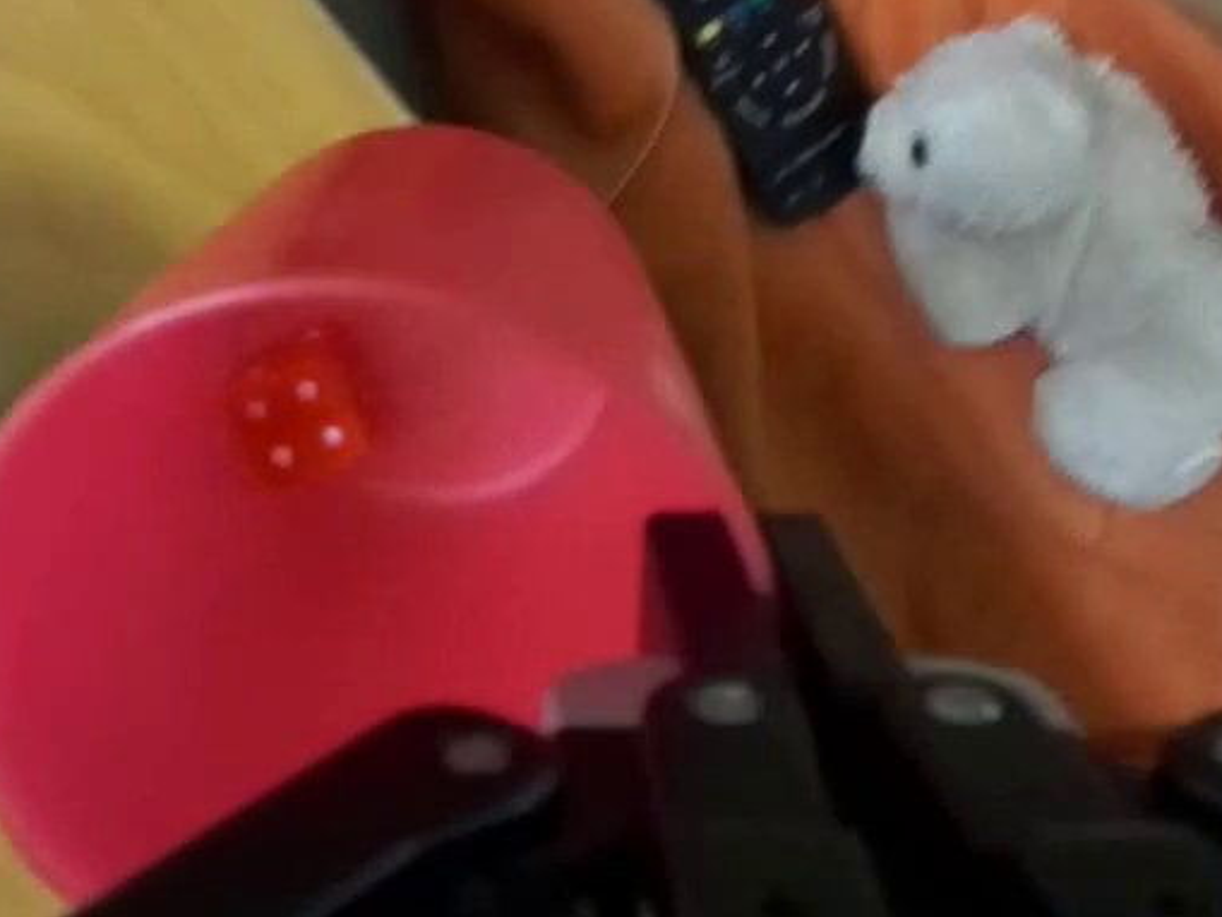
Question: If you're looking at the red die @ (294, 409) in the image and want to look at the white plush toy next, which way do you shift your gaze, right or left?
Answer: right

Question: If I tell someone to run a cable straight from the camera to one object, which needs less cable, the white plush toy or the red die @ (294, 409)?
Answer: the red die

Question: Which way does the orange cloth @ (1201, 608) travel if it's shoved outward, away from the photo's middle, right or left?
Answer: right

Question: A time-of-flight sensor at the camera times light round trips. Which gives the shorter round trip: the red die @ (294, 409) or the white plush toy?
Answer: the red die

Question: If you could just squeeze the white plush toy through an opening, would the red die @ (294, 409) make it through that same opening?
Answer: yes

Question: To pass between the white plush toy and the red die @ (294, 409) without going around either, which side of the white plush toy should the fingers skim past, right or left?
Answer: left

